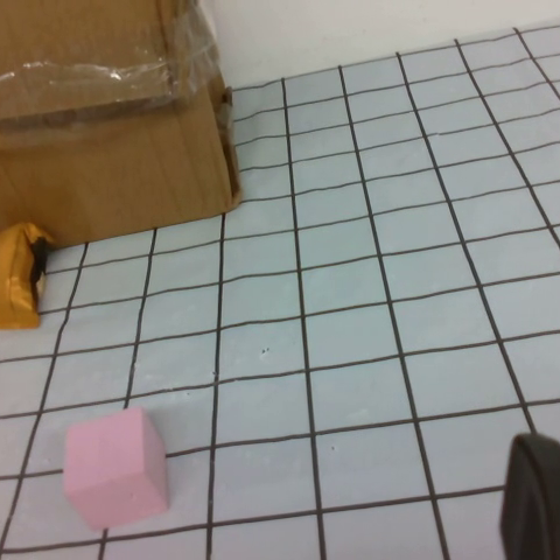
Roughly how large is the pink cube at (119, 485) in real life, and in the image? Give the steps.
Actual span ≈ 5.2 cm
Edge pixels: (100, 419), (130, 523)
Span in the image = √((130 - 100)² + (523 - 419)²) = 108 px
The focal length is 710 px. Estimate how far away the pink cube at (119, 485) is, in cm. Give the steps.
Distance from the camera = focal length × actual span / span in the image = 710 × 5.2 / 108 = 34.2 cm
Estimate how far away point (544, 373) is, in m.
0.369
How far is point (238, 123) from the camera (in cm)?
60.3
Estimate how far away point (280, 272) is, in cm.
45.6
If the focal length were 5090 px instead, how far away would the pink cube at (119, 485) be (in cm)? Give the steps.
Distance from the camera = focal length × actual span / span in the image = 5090 × 5.2 / 108 = 245.1 cm
